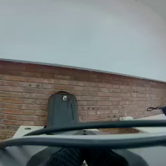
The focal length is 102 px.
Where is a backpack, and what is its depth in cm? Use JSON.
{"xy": [63, 110], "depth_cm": 92.7}
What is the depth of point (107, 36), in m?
1.198
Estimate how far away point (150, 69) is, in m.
1.432
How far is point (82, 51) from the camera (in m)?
1.073
